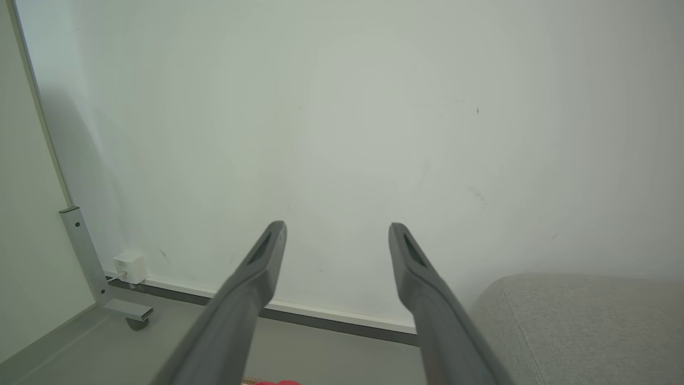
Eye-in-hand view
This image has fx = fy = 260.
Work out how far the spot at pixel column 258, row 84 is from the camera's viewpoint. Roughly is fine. The spot at pixel column 258, row 84 sits about 23 inches away.
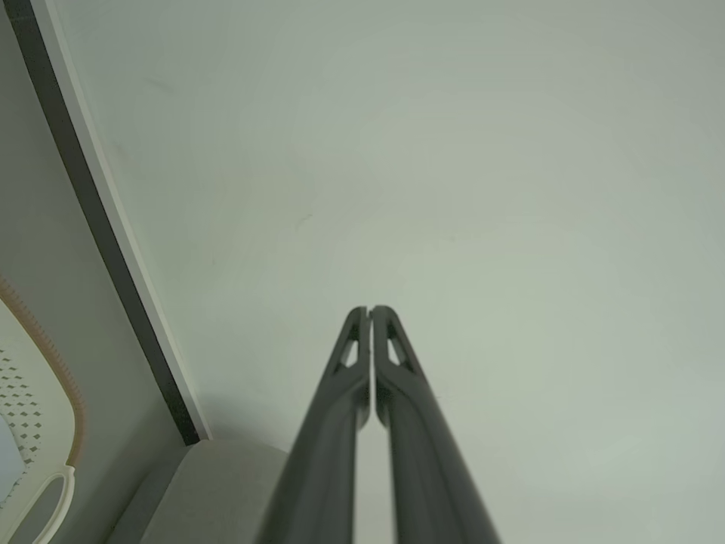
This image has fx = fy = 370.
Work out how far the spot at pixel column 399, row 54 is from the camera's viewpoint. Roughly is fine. The spot at pixel column 399, row 54 sits about 20 inches away.
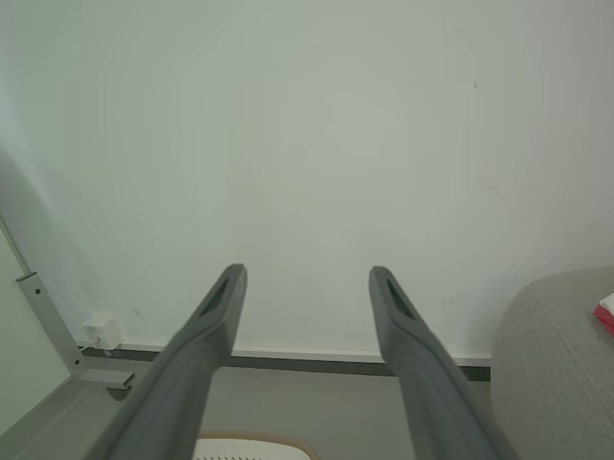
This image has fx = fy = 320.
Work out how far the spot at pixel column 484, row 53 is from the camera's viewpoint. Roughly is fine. The spot at pixel column 484, row 53 sits about 19 inches away.
